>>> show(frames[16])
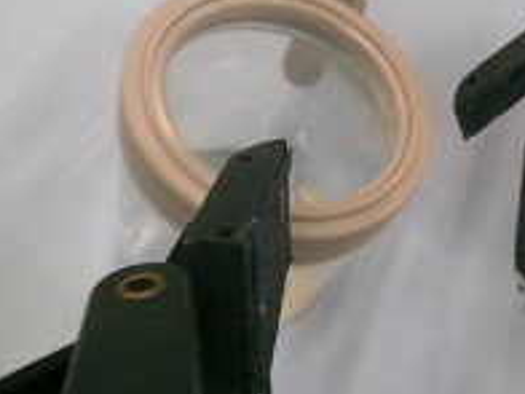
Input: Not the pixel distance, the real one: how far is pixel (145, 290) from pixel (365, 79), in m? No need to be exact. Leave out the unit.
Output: 0.11
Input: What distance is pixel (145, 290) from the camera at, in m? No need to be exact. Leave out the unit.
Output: 0.08
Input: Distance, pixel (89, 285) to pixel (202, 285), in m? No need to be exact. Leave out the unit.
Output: 0.14
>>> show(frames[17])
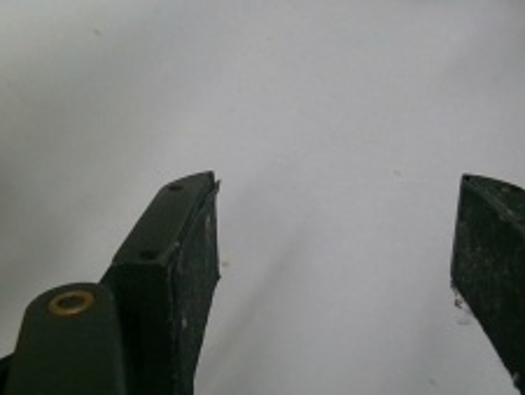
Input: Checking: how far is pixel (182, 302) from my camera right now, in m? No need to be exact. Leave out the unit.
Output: 0.08
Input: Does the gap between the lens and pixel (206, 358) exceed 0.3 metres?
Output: No
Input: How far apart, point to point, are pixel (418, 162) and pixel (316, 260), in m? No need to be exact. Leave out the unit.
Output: 0.06
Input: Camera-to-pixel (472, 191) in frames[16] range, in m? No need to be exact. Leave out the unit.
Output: 0.26
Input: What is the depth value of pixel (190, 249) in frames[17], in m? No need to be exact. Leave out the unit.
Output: 0.09
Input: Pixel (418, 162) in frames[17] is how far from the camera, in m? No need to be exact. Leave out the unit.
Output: 0.19
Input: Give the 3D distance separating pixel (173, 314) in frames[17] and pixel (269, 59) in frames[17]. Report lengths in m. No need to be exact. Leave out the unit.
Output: 0.15
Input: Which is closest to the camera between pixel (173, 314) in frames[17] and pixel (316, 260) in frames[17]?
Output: pixel (173, 314) in frames[17]
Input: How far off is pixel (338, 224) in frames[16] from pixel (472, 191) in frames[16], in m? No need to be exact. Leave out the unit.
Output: 0.15
